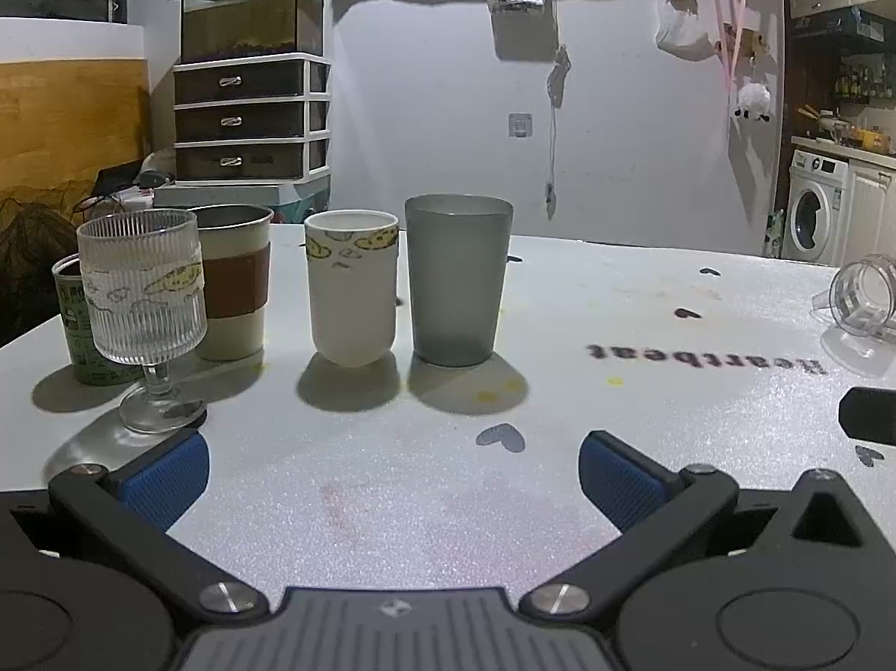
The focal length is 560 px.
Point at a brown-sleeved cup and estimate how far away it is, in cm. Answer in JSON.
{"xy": [234, 232], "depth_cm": 36.3}
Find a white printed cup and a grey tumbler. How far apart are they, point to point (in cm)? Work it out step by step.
White printed cup: pixel (350, 246), depth: about 35.0 cm
Grey tumbler: pixel (460, 235), depth: about 35.6 cm
Offset in the image plane: about 6.9 cm
Depth offset = 35.6 - 35.0 = 0.6 cm
Straight-line distance = sqrt(offset in the image plane^2 + depth offset^2) = sqrt(6.9^2 + 0.6^2) = 6.9 cm
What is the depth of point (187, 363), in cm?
39.6
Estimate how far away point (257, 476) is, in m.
0.277
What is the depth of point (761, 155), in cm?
110.9
